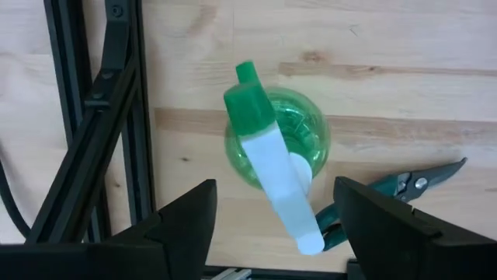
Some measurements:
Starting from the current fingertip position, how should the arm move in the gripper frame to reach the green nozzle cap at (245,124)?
Left by 1.2 cm, up by 3.1 cm, back by 1.0 cm

